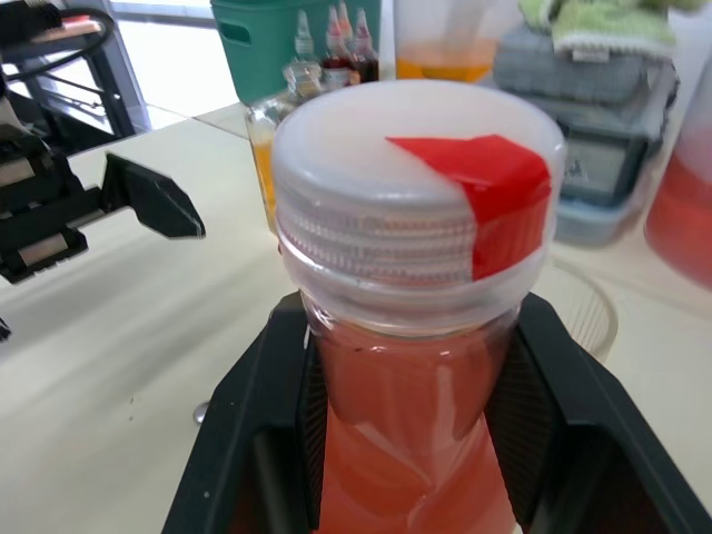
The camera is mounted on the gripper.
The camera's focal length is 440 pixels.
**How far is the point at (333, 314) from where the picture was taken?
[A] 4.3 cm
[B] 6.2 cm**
[B] 6.2 cm

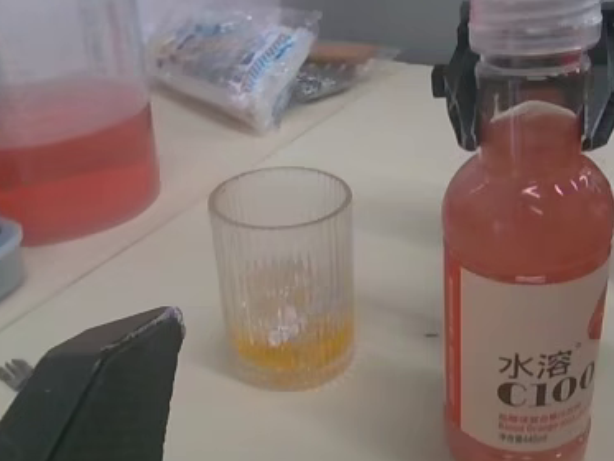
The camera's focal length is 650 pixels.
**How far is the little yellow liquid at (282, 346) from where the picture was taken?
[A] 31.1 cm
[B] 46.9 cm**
[A] 31.1 cm

